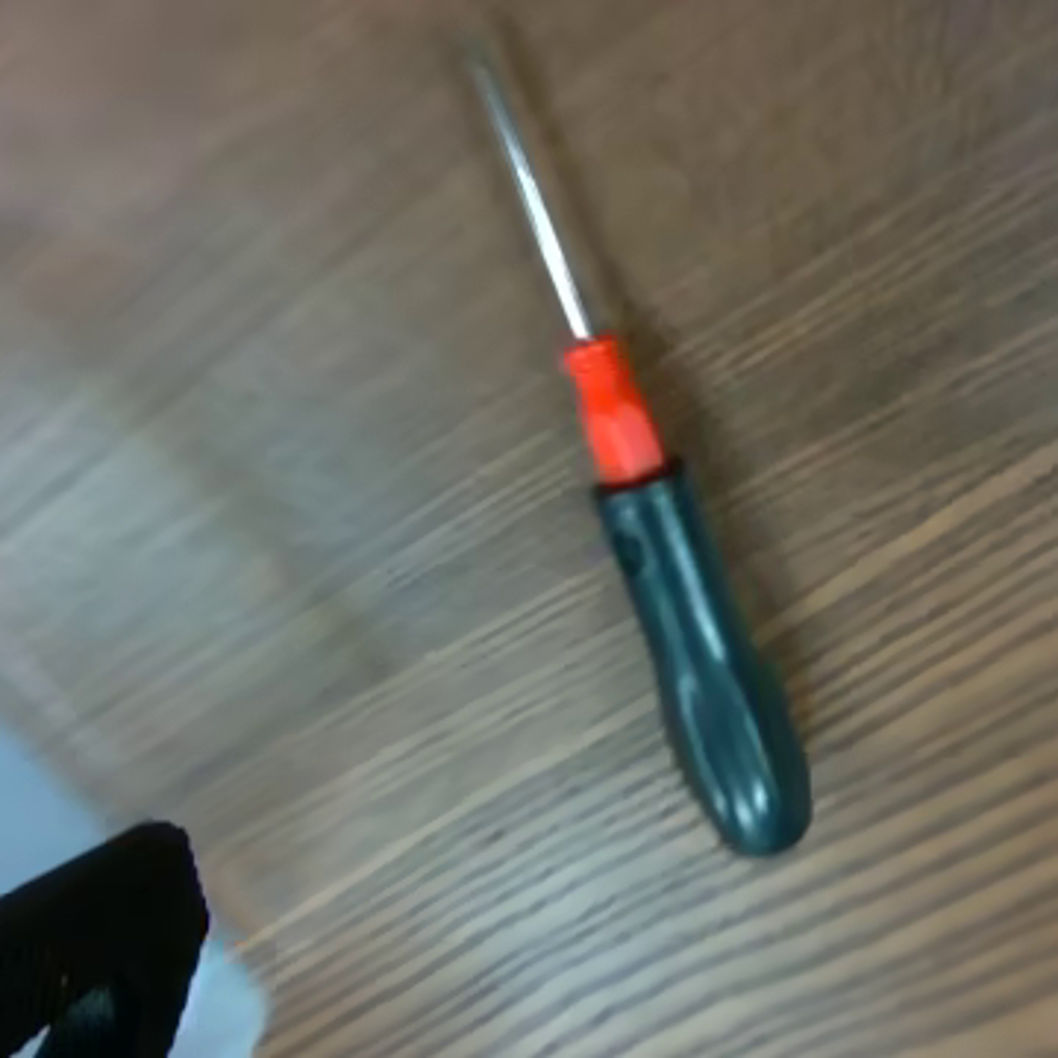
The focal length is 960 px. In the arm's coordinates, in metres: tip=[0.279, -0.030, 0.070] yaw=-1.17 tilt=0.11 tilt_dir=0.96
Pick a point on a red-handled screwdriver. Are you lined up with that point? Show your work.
Red-handled screwdriver: pixel (718, 689)
Where the gripper would land: (688, 604)
Gap right in the image ≈ 0.005 m
Gap up in the image ≈ -0.016 m
Image right, in the arm's axes = (cos(yaw), sin(yaw)) = (cos(-1.17), sin(-1.17)) = (0.390, -0.921)
Image up, in the arm's axes = (-sin(yaw), cos(yaw)) = (0.921, 0.390)
Move = gap right × image right + gap up × image up = 0.005 × (0.390, -0.921) + (-0.016) × (0.921, 0.390) = (-0.013, -0.011) m
New position = tip + move = (0.279, -0.030) + (-0.013, -0.011) = (0.266, -0.041) m
Distance to move = √((-0.013)² + (-0.011)²) = 0.017 m
Lined up (within 0.02 m)? 0.017 < 0.02, so yes
